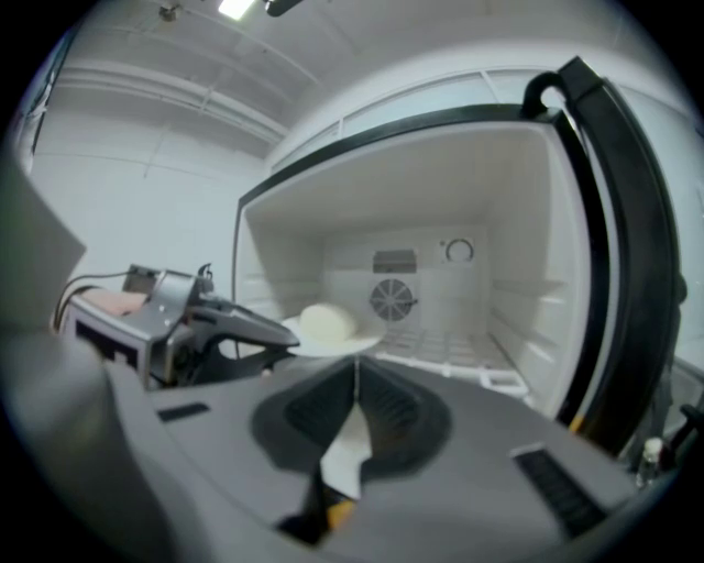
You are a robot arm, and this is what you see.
1. Range to pixel (x=329, y=243) in inches? A rough figure will do. Digits only.
15
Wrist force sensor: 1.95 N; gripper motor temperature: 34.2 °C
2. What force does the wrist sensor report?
1.95 N
3. Please give distance of the open fridge at (x=440, y=287) from the pale bun at (x=327, y=322). I need it in inches. A rough figure will do. Digits only.
8
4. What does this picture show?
A wrist-camera view of robot grippers in front of a fridge-like compartment, with a pale rounded item on a white plate near its opening.
5. Give me the depth of the open fridge at (x=440, y=287). I need it in inches. A rough figure will do. Digits only.
10
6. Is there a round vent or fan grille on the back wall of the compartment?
Yes, there is.
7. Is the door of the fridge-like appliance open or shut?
Open.
